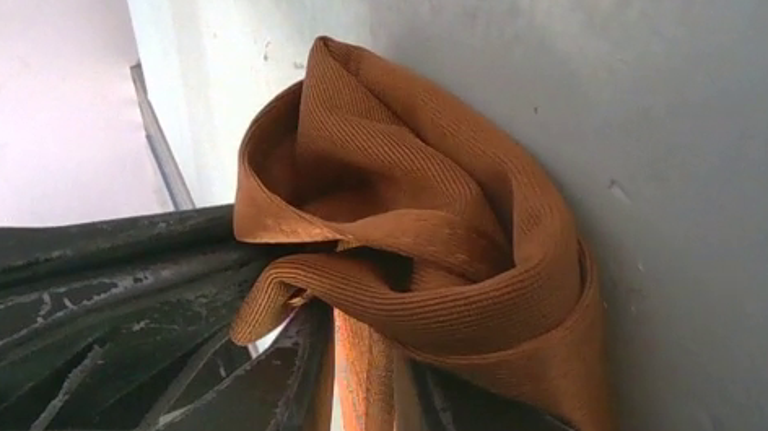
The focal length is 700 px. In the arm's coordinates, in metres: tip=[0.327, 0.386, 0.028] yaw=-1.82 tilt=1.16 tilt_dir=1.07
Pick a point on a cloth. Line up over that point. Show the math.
Cloth: at (383, 176)
Going straight down, the gripper lands at: (364, 301)
Offset right in the image: about 0.011 m
Offset up in the image: about 0.040 m
Image right, in the arm's axes = (cos(yaw), sin(yaw)) = (cos(-1.82), sin(-1.82)) = (-0.247, -0.969)
Image up, in the arm's axes = (-sin(yaw), cos(yaw)) = (0.969, -0.247)
Move = offset right * image right + offset up * image up = 0.011 * (-0.247, -0.969) + 0.040 * (0.969, -0.247) = (0.036, -0.021) m
New position = tip + move = (0.327, 0.386) + (0.036, -0.021) = (0.363, 0.365) m
Length of the move = sqrt(0.036^2 + (-0.021)^2) = 0.042 m
Lined up to begin with (within 0.02 m)? 0.042 >= 0.02, so no
